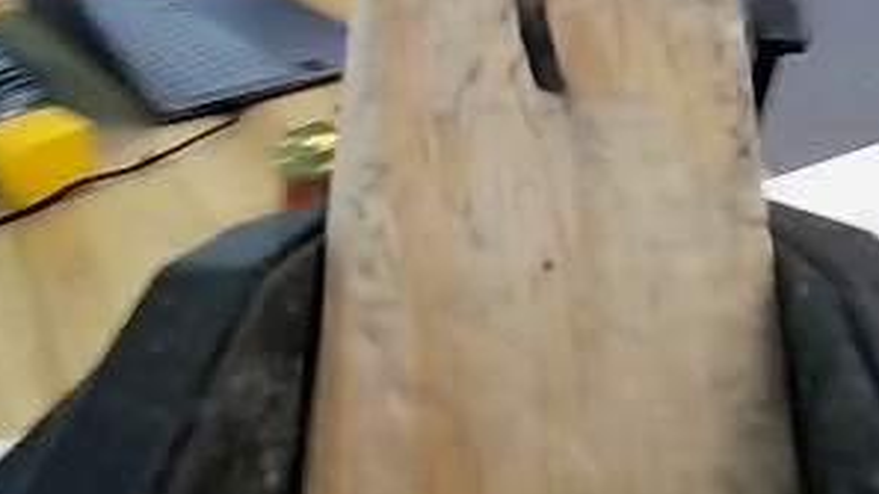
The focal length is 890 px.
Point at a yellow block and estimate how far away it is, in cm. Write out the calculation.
Pixel: (42, 149)
Opposite edges: (26, 113), (53, 194)
Size in the image = √((53 - 26)² + (194 - 113)²) = 85 px
Actual size ≈ 6.0 cm
Depth = focal length × actual size / size in the image = 890 × 6.0 / 85 = 62.8 cm
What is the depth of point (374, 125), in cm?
8.3
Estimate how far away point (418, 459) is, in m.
0.074
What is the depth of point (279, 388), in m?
0.071
